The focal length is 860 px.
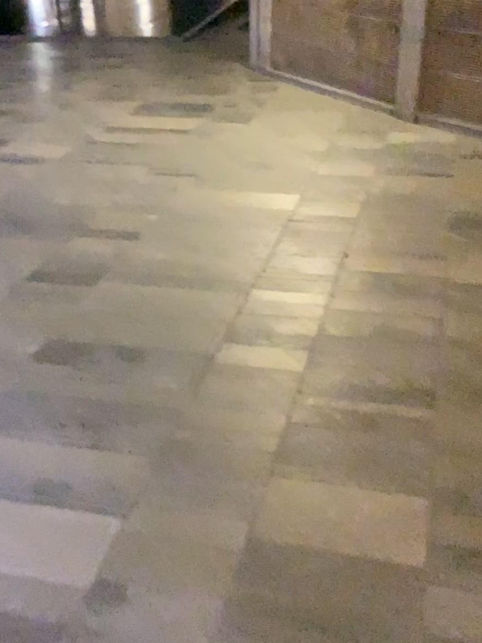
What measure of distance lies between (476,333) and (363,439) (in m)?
0.78

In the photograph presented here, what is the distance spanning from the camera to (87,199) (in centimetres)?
425

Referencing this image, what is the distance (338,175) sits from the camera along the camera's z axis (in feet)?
15.0

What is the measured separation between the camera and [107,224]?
3932 mm

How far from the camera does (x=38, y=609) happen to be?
1.79m

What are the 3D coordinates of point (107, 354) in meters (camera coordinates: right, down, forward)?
(-0.44, 0.11, 2.81)

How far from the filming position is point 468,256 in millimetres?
3568

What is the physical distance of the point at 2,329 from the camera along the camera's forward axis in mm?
2979

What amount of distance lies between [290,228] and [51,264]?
107 centimetres

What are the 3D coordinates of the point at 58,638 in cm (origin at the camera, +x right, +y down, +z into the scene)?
(-37, 65, 172)

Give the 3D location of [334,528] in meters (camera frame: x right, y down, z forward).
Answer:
(0.22, 0.49, 2.03)

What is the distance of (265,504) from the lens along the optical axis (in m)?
2.11

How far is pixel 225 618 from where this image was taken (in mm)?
1764

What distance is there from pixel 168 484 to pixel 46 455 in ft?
1.20

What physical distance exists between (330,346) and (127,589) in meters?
1.25

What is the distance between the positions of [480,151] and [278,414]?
3035mm

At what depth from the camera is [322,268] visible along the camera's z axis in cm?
344
